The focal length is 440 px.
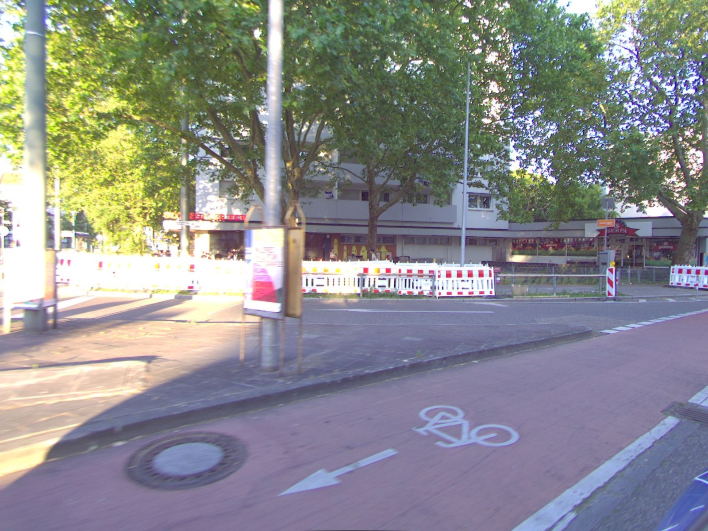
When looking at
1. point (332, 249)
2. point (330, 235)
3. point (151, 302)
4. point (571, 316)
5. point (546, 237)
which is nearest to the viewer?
point (571, 316)

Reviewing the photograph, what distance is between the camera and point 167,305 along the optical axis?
1141 centimetres

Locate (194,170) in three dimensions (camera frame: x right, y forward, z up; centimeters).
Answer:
(-743, 2055, 429)

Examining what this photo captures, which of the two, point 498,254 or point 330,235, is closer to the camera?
point 330,235

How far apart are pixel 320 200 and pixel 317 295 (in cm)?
1954

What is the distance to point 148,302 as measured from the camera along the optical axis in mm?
12139

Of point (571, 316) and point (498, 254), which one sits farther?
point (498, 254)

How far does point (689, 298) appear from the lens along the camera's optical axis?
1640cm

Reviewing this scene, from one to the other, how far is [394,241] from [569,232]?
44.6 ft

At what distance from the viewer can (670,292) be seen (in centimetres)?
1805

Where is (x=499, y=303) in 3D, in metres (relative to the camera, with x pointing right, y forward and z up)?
(4.56, 13.70, -1.13)

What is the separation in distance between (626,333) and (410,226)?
85.2 ft

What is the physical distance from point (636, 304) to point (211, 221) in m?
24.8

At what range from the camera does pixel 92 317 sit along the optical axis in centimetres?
851

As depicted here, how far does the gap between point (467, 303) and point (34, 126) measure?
1128 centimetres

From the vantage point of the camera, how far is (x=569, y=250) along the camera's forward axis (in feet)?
117

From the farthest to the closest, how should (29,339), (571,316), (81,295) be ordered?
1. (81,295)
2. (571,316)
3. (29,339)

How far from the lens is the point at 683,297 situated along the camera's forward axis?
1670 centimetres

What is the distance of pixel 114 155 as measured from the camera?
4003 cm

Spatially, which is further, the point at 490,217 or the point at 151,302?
the point at 490,217

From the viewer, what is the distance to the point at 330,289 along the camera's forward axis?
50.3 feet

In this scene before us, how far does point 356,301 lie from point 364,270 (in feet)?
6.40

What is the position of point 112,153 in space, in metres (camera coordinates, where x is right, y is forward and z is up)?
(-19.28, 35.16, 8.59)
